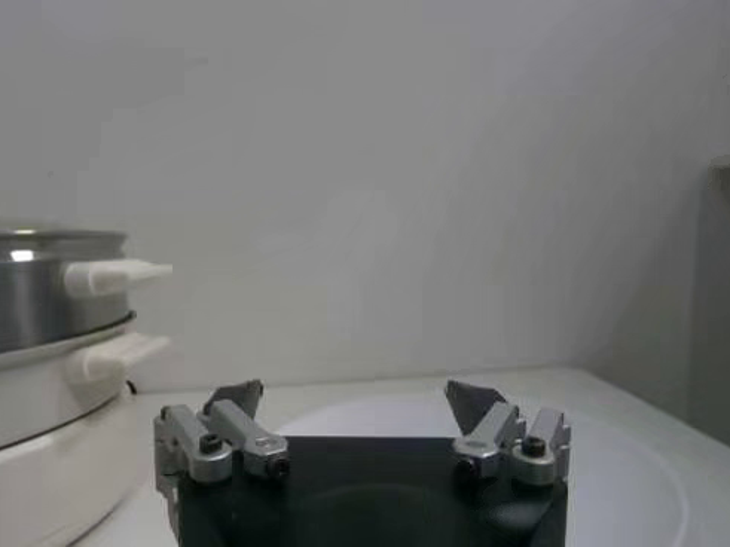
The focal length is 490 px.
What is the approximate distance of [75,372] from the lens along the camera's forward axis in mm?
314

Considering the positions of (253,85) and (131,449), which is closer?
(131,449)

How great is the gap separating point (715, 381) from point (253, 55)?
2.642ft

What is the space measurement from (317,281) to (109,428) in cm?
36.9

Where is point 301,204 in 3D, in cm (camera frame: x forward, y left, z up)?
(67.3, 9.0, 9.6)

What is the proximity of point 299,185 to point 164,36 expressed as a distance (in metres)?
0.27

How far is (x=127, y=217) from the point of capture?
2.190 ft

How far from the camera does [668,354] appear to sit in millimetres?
731

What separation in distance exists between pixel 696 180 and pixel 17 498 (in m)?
0.84

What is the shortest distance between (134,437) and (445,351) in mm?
434

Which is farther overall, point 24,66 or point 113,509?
point 24,66

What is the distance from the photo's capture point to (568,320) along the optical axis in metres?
0.72

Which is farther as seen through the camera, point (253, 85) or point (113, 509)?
point (253, 85)

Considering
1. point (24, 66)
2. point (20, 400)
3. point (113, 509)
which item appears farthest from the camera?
point (24, 66)

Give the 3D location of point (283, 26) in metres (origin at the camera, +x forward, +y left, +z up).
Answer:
(0.647, 0.111, 0.333)

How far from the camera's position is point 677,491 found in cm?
31.0

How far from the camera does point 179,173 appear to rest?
2.183ft

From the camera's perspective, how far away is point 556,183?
69.4 cm

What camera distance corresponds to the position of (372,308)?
69.4 centimetres

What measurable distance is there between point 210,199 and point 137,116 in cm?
15.0

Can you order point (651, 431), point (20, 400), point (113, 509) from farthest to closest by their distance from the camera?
point (651, 431) > point (113, 509) > point (20, 400)

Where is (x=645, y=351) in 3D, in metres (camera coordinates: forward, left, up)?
(0.728, -0.405, -0.113)

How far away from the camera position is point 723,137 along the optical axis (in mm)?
703
